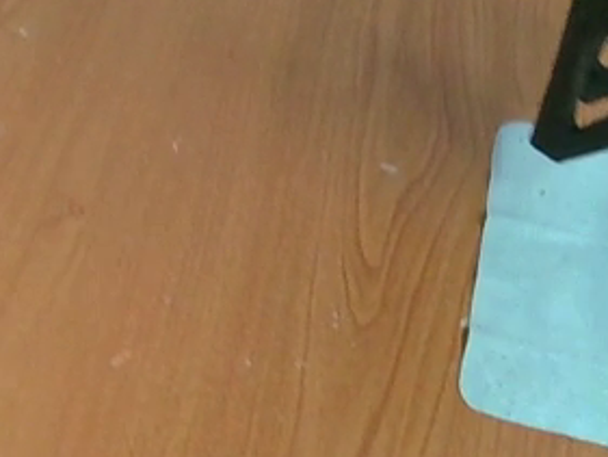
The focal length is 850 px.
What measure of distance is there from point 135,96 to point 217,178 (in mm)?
57

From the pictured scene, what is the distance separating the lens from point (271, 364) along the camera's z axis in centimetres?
30.8

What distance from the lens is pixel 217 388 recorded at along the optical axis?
29.9 cm

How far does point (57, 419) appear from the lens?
283mm

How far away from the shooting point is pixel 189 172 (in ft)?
1.160

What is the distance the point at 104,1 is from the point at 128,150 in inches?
3.66

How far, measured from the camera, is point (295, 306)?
32.3cm

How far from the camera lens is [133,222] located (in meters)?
0.336

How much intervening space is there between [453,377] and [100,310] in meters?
0.131

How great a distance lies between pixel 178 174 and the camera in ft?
1.155

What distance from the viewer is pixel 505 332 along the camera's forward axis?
0.329 meters

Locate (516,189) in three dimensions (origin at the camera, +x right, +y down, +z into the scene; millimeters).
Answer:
(84, -15, 369)

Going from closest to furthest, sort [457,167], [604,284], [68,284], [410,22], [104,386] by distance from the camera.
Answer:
1. [104,386]
2. [68,284]
3. [604,284]
4. [457,167]
5. [410,22]

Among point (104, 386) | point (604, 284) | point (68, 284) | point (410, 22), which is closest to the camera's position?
point (104, 386)

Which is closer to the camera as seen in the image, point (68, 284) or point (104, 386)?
point (104, 386)

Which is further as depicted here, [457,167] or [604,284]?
[457,167]

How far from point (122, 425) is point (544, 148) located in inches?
7.38

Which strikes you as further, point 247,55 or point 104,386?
point 247,55

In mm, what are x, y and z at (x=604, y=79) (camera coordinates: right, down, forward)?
(106, -52, 336)

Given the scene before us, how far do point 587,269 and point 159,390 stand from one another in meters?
0.173

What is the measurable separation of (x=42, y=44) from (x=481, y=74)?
0.199m

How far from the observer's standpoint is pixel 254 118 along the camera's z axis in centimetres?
37.5

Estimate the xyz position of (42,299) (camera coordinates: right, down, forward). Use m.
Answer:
(-0.099, 0.027, 0.310)
